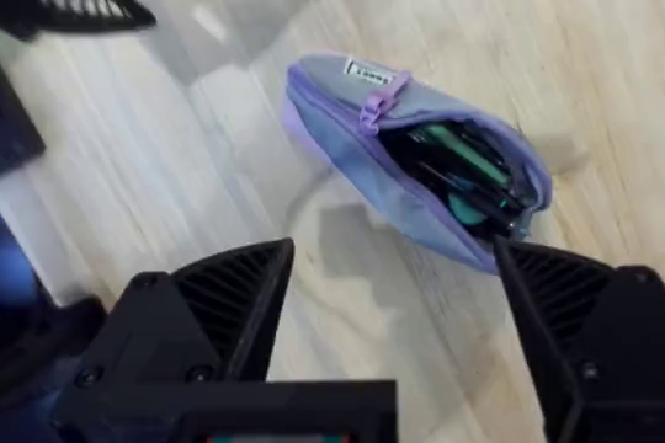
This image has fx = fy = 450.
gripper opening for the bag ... 9 centimeters
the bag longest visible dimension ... 20 centimeters
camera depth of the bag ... 28 centimeters
